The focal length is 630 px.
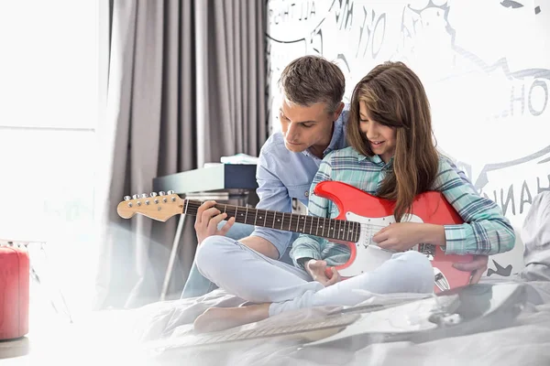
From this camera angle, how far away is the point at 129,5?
8.57ft

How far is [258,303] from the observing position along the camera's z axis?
3.38ft

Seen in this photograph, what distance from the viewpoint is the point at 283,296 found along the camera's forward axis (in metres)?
0.99

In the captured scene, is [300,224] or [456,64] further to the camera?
[456,64]

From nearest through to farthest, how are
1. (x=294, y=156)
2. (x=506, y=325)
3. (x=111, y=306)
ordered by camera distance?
(x=506, y=325)
(x=294, y=156)
(x=111, y=306)

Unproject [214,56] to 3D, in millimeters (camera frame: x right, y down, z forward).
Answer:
(-268, -567, 2793)

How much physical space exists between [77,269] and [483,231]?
200 centimetres

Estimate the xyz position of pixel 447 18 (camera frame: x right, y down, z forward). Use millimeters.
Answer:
(461, -439, 1669)

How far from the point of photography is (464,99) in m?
1.62

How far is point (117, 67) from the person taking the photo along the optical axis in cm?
260

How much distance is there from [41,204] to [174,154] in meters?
0.61

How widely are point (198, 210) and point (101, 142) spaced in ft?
4.97

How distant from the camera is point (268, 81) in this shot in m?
2.83

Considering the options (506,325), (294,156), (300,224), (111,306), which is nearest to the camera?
(506,325)

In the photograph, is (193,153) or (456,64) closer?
(456,64)

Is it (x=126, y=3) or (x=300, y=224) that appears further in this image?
(x=126, y=3)

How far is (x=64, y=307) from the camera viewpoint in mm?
2273

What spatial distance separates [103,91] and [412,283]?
6.71ft

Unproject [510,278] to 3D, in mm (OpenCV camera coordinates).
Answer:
(435, 177, 1156)

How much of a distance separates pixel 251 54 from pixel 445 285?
1858mm

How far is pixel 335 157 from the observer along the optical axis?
133 cm

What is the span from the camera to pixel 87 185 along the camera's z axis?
9.01ft

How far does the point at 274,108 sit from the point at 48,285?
119 cm
